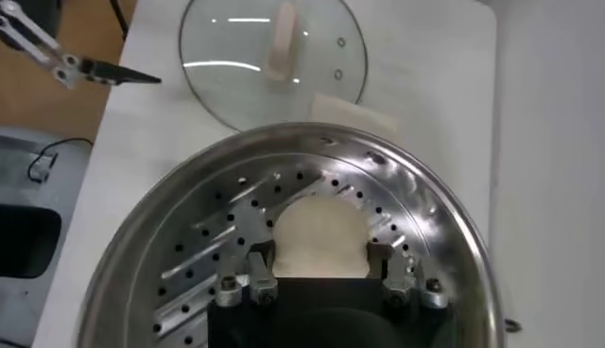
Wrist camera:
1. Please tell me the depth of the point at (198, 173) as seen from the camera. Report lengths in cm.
26.0 cm
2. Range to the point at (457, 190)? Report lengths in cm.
49.2 cm
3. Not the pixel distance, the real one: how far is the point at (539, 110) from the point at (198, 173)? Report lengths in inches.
19.3 in
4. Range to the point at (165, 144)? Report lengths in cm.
40.9 cm
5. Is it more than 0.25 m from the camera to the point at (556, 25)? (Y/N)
Y
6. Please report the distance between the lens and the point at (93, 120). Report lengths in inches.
40.8 in
